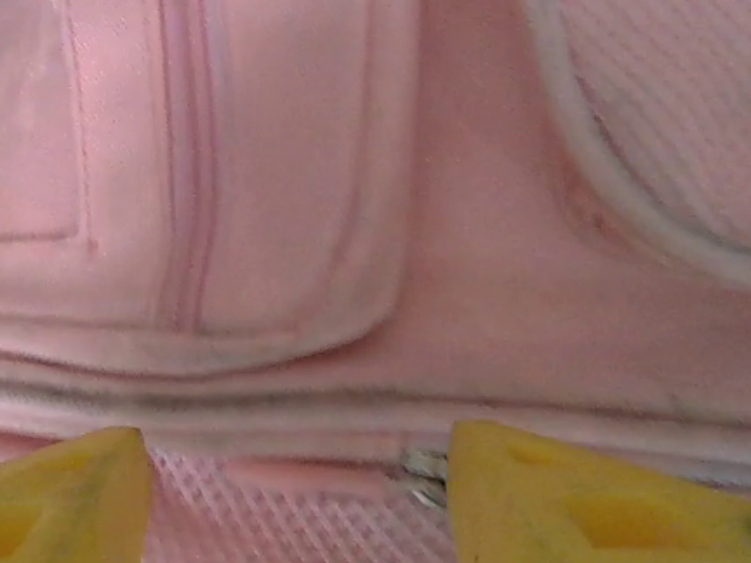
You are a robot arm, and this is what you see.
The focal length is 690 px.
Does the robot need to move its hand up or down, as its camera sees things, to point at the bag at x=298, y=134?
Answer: Shift up, then it points at the bag at x=298, y=134.
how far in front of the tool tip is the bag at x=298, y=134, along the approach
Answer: 4.0 cm ahead.
